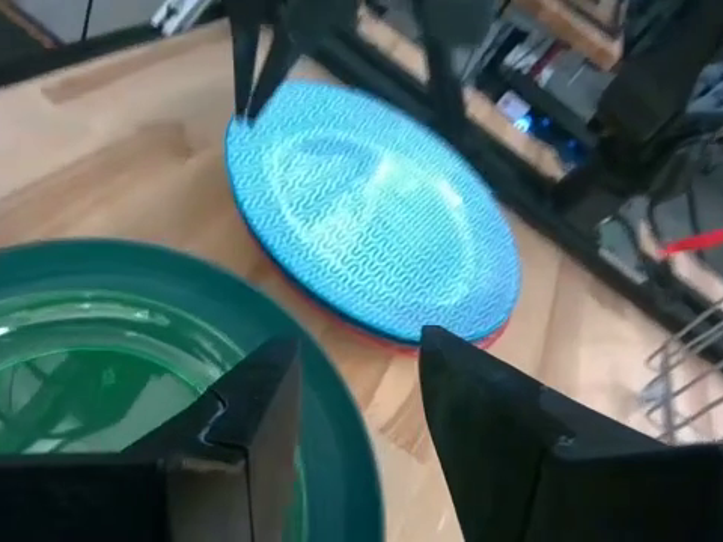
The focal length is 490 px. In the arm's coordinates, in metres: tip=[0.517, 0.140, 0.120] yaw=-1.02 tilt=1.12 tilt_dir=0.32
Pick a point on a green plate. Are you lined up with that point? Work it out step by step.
Green plate: pixel (44, 347)
Where the gripper would land if it went straight down: (217, 501)
Offset right in the picture ~ -0.079 m
Offset up in the picture ~ 0.041 m
Picture right, in the arm's axes = (cos(yaw), sin(yaw)) = (cos(-1.02), sin(-1.02)) = (0.523, -0.852)
Picture up, in the arm's axes = (-sin(yaw), cos(yaw)) = (0.852, 0.523)
Move = offset right * picture right + offset up * picture up = -0.079 * (0.523, -0.852) + 0.041 * (0.852, 0.523) = (-0.006, 0.089) m
Goal = tip + move = (0.517, 0.140) + (-0.006, 0.089) = (0.511, 0.229) m
Distance to move = sqrt((-0.006)**2 + 0.089**2) = 0.089 m
Lined up (within 0.02 m)? 0.089 >= 0.02, so no
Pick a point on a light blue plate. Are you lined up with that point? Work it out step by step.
Light blue plate: pixel (368, 205)
Where the gripper would land if it went straight down: (217, 501)
Offset right in the picture ~ 0.067 m
Offset up in the picture ~ 0.183 m
Picture right, in the arm's axes = (cos(yaw), sin(yaw)) = (cos(-1.02), sin(-1.02)) = (0.523, -0.852)
Picture up, in the arm's axes = (-sin(yaw), cos(yaw)) = (0.852, 0.523)
Move = offset right * picture right + offset up * picture up = 0.067 * (0.523, -0.852) + 0.183 * (0.852, 0.523) = (0.191, 0.039) m
Goal = tip + move = (0.517, 0.140) + (0.191, 0.039) = (0.708, 0.179) m
Distance to move = sqrt(0.191**2 + 0.039**2) = 0.195 m
Lined up (within 0.02 m)? 0.195 >= 0.02, so no
